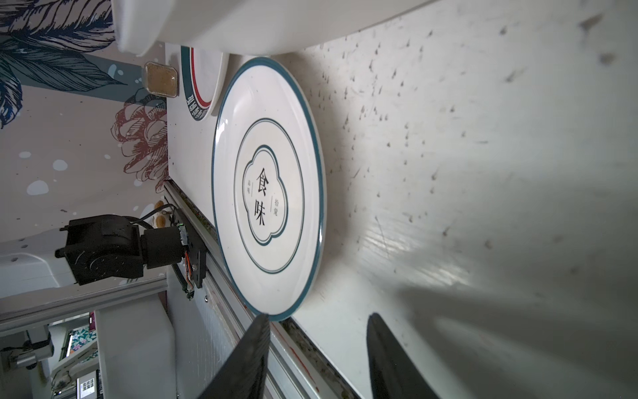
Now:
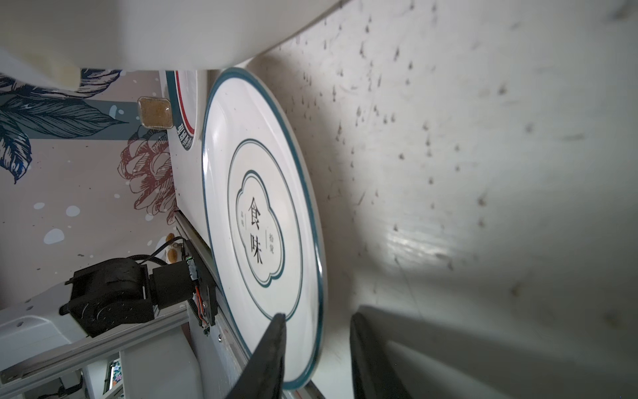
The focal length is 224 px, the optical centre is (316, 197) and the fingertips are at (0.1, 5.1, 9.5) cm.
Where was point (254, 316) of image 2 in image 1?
[249, 269]
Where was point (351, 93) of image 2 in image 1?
[358, 95]
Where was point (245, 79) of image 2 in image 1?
[274, 68]
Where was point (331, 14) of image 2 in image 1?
[351, 34]
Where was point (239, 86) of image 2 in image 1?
[267, 73]
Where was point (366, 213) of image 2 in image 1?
[359, 184]
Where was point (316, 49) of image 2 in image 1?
[336, 57]
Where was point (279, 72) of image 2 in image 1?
[302, 67]
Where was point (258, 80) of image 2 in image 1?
[286, 71]
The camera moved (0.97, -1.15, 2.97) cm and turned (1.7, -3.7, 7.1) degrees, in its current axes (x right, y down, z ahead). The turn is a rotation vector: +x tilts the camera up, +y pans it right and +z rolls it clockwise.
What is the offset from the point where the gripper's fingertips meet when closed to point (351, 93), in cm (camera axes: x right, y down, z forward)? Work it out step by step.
Same point in image 1: (358, 95)
Lens distortion: small
With the camera's turn undone = (358, 95) rotated by (-1.7, 3.7, -7.1) degrees = (360, 96)
Parallax in x = 360 - 351 = 9 px, too small to triangulate
Depth: about 7.9 cm
Right of the camera: about 1.2 cm
Down from the camera: about -3.4 cm
From the fingertips = (right, down, depth) - fingertips = (1.2, -3.4, 7.9) - (0.1, 5.1, 9.5) = (1.1, -8.5, -1.6) cm
Would the fingertips close on that exact spot? no
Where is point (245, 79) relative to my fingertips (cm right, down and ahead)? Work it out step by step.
Same point in image 1: (274, 68)
Lens distortion: small
With the camera's turn undone = (274, 68) rotated by (-1.7, 3.7, -7.1) degrees = (275, 83)
Parallax in x = 275 - 245 = 30 px
Pixels from centre = 275 - 316 = -41 px
Depth = (focal length * move right - pixels from centre * move ahead) / parallax = (224 * 0.97 - (-41) * 2.97) / 30 = (217.28 - (-121.77)) / 30 = 339.05 / 30 = 11.3 cm
Right of the camera: about -3.6 cm
Down from the camera: about -5.5 cm
From the fingertips = (right, down, depth) - fingertips = (-3.6, -5.5, 11.3) - (0.1, 5.1, 9.5) = (-3.7, -10.6, 1.8) cm
Would the fingertips close on that exact spot? no
